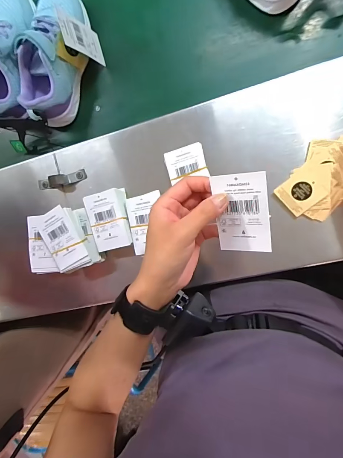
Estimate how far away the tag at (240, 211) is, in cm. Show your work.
Opposite edges: (243, 173), (242, 251)
Physical span ≈ 7.2 cm
Span in the image = √((243 − 242)² + (251 − 173)²) = 78 px
Focal length ≈ 270 px
Distance = focal length × physical span / span in the image = 270 × 7.2 / 78 = 24.9 cm
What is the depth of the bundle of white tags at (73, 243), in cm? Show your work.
Opposite edges: (52, 209), (83, 267)
Physical span ≈ 9.0 cm
Span in the image = √((83 − 52)² + (267 − 209)²) = 66 px
Distance = focal length × physical span / span in the image = 270 × 9.0 / 66 = 36.8 cm
